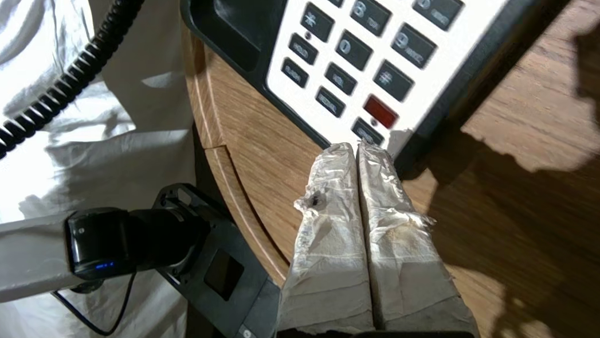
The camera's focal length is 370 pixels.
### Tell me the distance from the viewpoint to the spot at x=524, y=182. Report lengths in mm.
149mm.

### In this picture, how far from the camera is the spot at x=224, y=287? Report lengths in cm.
53.4cm.

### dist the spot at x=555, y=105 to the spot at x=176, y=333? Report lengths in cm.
112.7cm.

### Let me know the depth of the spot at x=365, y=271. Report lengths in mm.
76mm.

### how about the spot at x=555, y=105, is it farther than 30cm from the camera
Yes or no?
No.

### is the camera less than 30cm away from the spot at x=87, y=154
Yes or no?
No.

